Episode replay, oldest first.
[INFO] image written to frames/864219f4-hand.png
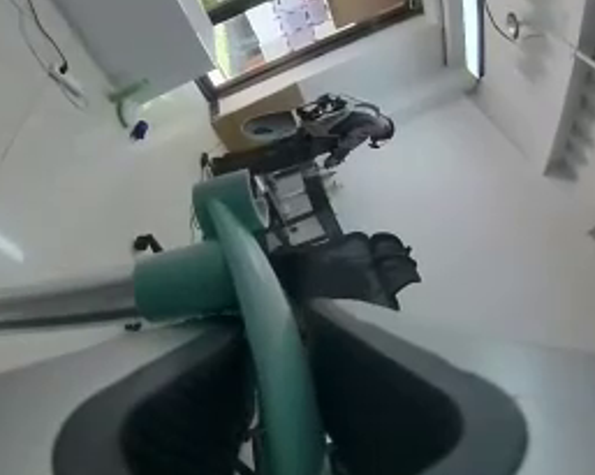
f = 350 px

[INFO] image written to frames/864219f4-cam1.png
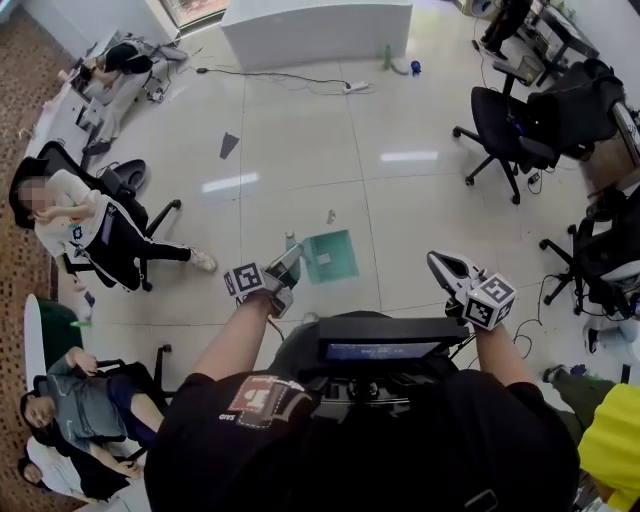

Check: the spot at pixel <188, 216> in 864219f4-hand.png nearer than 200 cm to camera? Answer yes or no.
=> No
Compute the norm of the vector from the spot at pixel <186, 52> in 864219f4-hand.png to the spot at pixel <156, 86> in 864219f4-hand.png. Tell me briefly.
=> ~53 cm
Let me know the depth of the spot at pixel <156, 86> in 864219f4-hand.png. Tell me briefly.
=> The camera is 326 cm from the spot at pixel <156, 86> in 864219f4-hand.png.
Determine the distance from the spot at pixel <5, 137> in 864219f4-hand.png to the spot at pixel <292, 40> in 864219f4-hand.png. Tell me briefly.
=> That's roughly 556 cm.
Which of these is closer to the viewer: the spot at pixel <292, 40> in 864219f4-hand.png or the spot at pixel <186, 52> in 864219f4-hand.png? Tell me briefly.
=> The nearer one is the spot at pixel <186, 52> in 864219f4-hand.png.
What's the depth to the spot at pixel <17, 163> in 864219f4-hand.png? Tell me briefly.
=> The depth is 181 cm.
